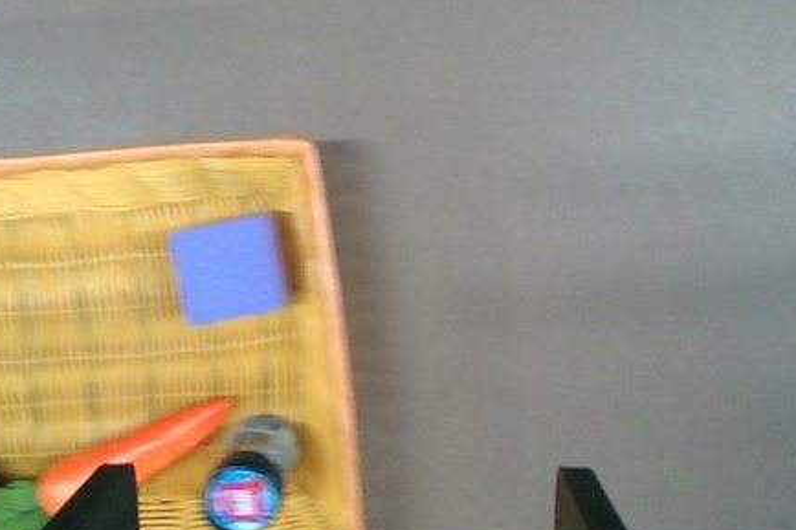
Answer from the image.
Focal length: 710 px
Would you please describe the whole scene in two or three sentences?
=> A yellow woven basket with an orange-brown rim sits on a plain grey surface, partly out of view on the left. Inside it are a blue-purple block, an orange carrot with a green top, and a small dark container with a blue and pink end. Two dark gripper fingers show at the bottom edge of the photo.
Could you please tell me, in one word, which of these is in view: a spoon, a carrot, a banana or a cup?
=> Carrot
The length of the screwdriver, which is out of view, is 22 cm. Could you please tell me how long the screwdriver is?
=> The screwdriver is 22 cm long.
lateral/vertical alignment correction for the purple block located at 232,266
Use metres.
=> left: 0.088m; up: 0.022m
